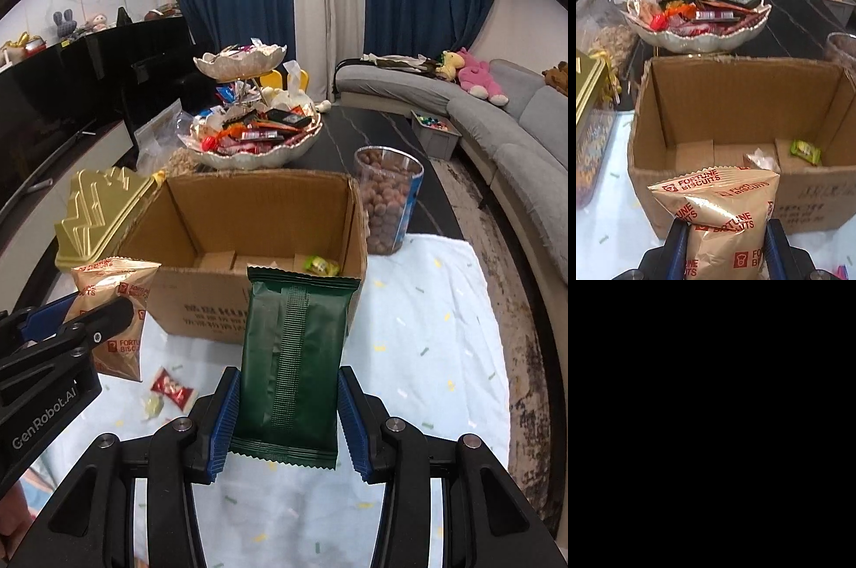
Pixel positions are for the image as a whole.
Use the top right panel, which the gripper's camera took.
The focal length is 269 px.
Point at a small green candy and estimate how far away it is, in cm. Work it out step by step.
Pixel: (804, 151)
Endpoints: (790, 144), (821, 159)
Apparent size = √((821 - 790)² + (159 - 144)²) = 34 px
True size ≈ 5.0 cm
Depth = focal length × true size / apparent size = 269 × 5.0 / 34 = 39.6 cm
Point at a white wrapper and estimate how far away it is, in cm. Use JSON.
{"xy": [762, 158], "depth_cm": 33.3}
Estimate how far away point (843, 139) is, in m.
0.31
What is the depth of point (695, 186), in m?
0.12
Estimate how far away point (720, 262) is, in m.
0.10
